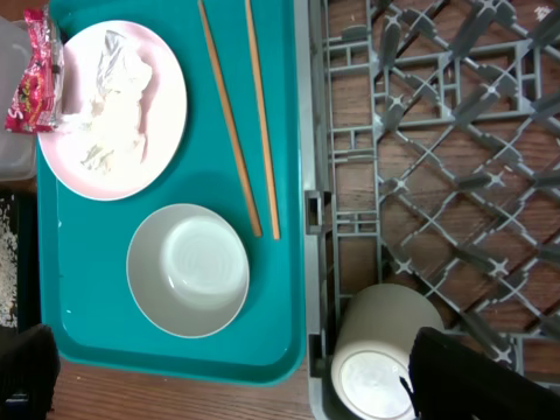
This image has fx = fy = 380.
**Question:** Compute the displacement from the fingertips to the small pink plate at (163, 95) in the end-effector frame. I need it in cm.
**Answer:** left by 7.2 / up by 1.7 / forward by 32.3

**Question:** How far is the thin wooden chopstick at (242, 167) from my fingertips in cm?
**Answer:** 27.6

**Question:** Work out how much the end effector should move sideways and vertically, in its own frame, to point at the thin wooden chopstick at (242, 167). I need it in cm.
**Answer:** right by 0.7 / down by 4.3

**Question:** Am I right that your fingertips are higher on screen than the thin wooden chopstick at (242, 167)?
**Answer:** no

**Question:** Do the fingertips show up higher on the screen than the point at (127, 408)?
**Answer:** yes

